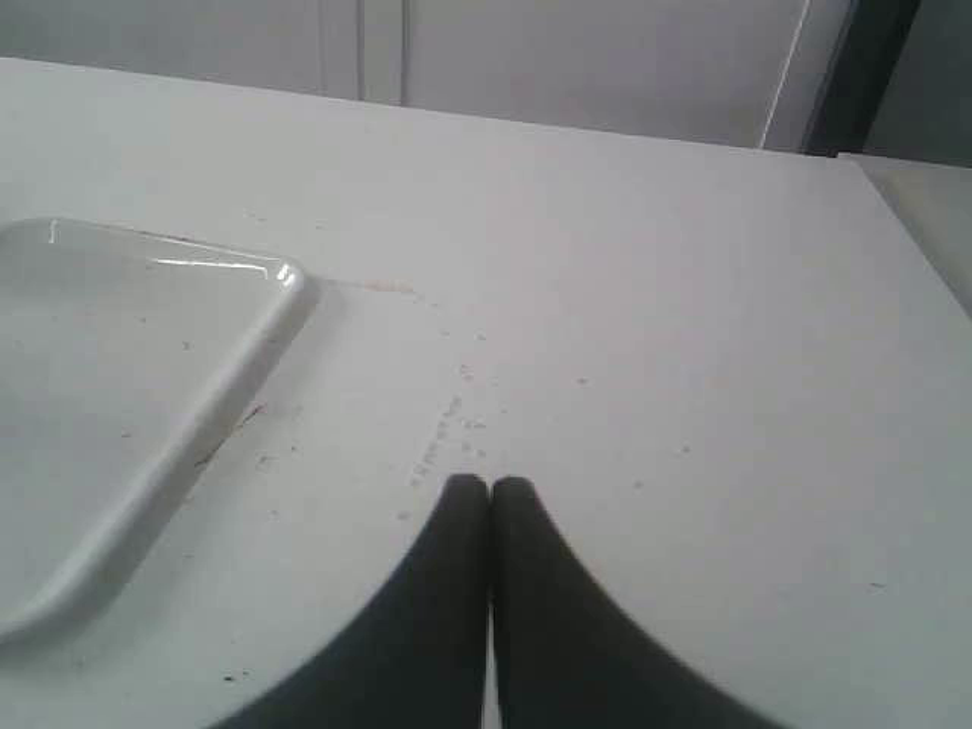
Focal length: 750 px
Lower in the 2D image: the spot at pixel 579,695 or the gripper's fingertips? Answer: the spot at pixel 579,695
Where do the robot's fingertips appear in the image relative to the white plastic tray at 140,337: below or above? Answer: below
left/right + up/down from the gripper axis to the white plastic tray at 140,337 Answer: left by 188 mm, then down by 77 mm
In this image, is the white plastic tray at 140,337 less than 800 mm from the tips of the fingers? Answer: yep
